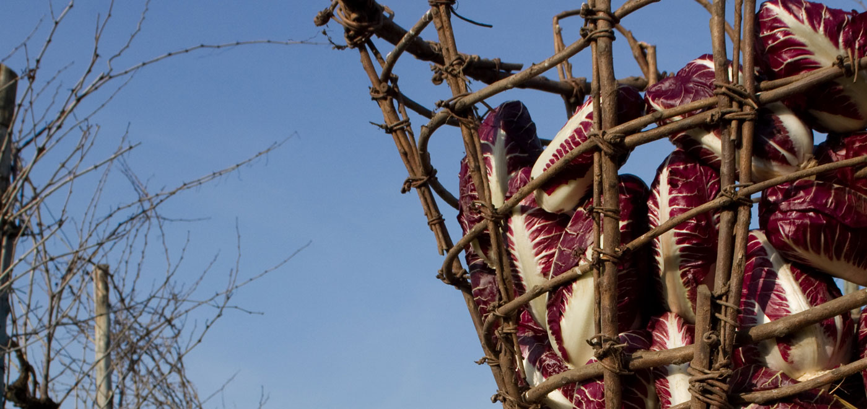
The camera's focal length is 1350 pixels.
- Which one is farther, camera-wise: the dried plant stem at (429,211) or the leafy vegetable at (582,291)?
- The dried plant stem.
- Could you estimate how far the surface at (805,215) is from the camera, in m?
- 1.086 m.
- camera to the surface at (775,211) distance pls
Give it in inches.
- 43.6 in.
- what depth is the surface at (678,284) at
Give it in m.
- 1.142 m.
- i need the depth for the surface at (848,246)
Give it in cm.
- 109.0 cm.
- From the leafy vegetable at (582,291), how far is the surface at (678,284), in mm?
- 81 mm.
